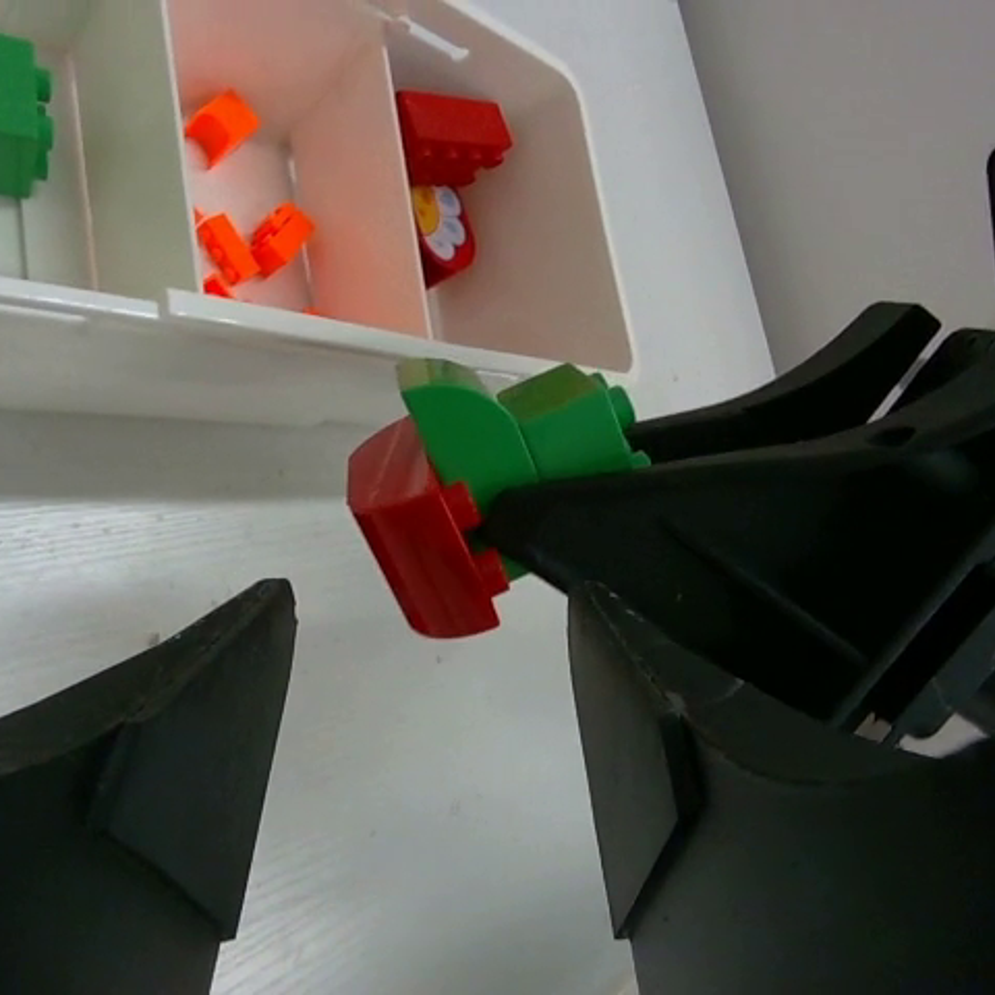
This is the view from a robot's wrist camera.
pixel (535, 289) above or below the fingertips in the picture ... Above.
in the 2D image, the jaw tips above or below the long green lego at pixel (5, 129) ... Below.
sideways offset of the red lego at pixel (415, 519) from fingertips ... Left 0.2 inches.
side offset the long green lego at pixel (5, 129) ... Left 4.8 inches.
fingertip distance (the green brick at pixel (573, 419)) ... 1.8 inches.
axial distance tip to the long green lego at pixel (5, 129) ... 5.5 inches.
